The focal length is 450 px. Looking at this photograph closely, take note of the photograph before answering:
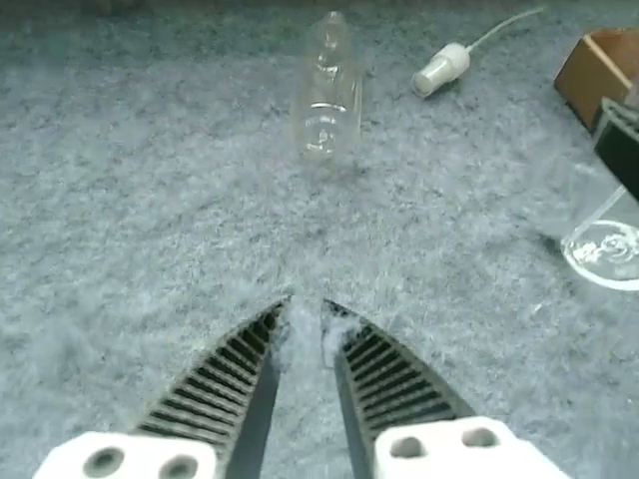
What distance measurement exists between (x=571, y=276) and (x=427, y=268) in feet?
0.263

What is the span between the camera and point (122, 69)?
30.1 cm

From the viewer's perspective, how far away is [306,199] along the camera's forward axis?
26.0 cm

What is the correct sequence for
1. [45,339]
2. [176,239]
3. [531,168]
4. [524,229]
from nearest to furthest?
1. [45,339]
2. [176,239]
3. [524,229]
4. [531,168]

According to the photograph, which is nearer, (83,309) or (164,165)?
(83,309)

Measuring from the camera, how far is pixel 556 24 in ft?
1.224

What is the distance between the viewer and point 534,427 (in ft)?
0.675

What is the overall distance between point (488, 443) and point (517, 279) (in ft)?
0.603

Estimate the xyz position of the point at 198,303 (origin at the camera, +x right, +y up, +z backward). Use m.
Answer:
(-0.060, -0.032, -0.221)

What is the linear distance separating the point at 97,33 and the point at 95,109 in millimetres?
76

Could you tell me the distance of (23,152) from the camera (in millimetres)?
259

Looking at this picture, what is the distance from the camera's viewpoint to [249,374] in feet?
0.338

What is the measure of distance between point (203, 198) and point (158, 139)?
0.053 m

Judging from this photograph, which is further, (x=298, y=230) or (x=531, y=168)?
(x=531, y=168)

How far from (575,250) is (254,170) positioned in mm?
191

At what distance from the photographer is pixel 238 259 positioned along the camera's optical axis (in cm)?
23.6

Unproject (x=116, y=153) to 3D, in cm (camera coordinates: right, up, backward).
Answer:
(-11.9, 5.0, -26.4)

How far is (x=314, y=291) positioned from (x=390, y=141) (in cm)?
11.8

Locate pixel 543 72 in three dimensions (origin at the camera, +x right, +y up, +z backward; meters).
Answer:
(0.167, 0.124, -0.339)

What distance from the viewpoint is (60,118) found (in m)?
0.274

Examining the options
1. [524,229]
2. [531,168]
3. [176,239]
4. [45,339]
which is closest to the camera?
[45,339]

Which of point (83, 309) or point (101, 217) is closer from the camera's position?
point (83, 309)

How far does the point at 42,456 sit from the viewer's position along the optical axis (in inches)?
7.17
